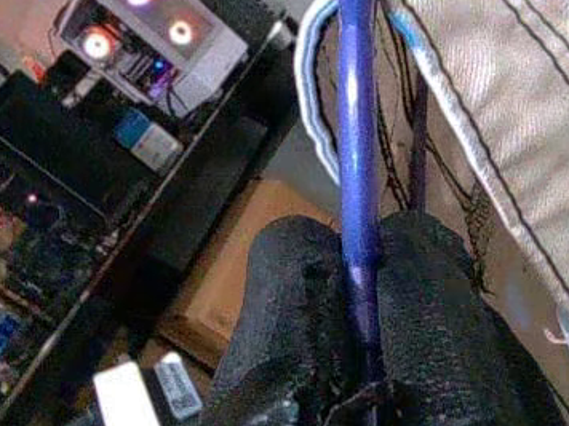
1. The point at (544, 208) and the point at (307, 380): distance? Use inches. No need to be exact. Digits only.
3
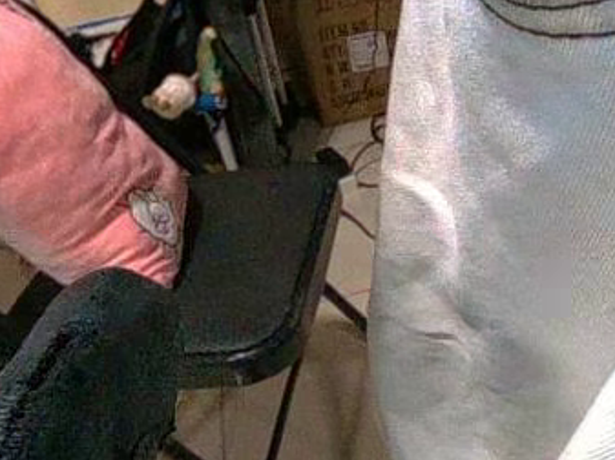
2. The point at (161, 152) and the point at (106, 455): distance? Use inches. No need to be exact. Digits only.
33
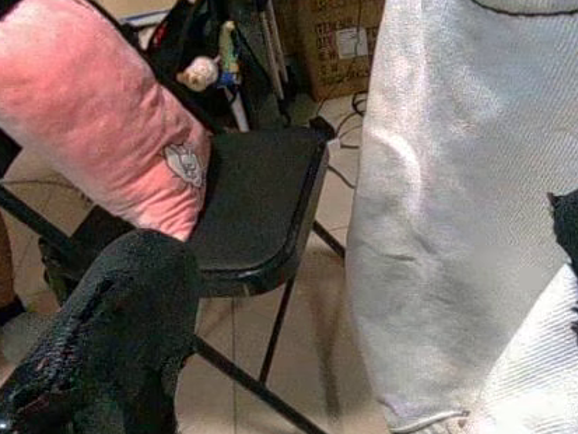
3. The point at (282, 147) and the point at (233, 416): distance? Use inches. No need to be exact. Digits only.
18
